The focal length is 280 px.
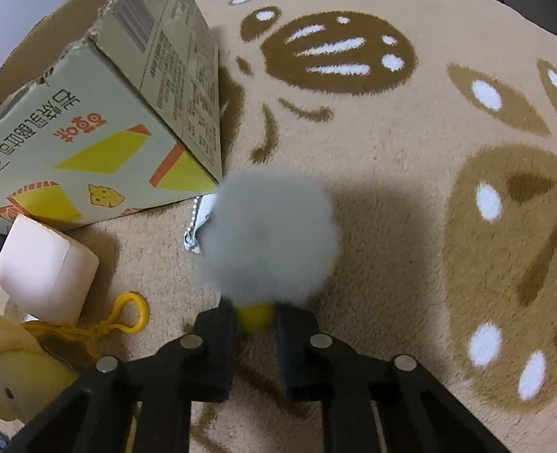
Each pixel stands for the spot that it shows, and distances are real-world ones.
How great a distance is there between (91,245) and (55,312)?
6.7cm

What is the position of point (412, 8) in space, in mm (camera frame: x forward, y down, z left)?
(181, -207, -137)

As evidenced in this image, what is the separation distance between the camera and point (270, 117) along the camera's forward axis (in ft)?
0.536

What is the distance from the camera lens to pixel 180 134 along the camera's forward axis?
0.105 metres

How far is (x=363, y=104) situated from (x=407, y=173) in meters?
0.052

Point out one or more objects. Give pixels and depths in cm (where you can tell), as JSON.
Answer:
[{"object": "fluffy white plush", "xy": [274, 243]}, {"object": "tan patterned rug", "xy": [435, 190], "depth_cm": 12.7}, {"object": "bead chain", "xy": [194, 211]}]

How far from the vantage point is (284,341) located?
82 millimetres

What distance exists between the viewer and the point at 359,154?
0.142 m

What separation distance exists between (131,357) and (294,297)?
0.347 ft

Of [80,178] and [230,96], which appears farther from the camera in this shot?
[230,96]

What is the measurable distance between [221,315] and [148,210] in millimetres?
100

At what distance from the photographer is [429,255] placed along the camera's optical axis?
11.9 cm

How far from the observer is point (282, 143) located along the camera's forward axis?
155mm

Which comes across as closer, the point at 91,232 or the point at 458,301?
the point at 458,301

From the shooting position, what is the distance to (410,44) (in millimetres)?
161

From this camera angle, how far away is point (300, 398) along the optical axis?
6.6 centimetres

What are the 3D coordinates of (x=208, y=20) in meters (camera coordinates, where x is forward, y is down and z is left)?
(0.223, -0.215, 0.069)

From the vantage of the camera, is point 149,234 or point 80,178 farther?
point 149,234
